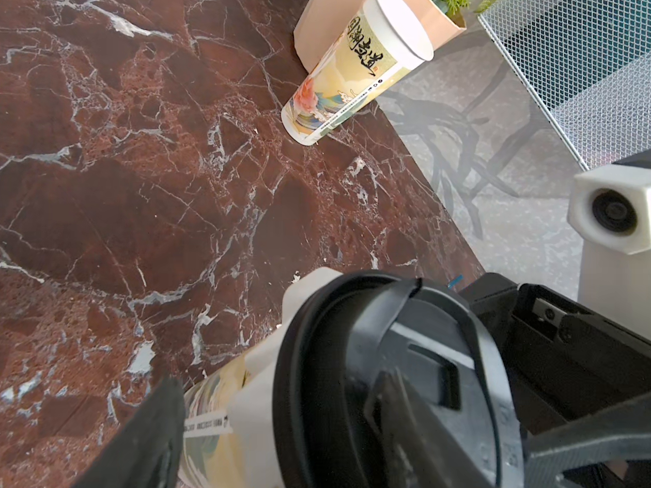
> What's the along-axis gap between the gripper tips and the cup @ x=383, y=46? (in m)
Around 0.300 metres to go.
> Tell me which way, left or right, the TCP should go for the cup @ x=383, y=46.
It's right for the cup @ x=383, y=46.
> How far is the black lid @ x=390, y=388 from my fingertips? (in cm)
That's about 2.9 centimetres.
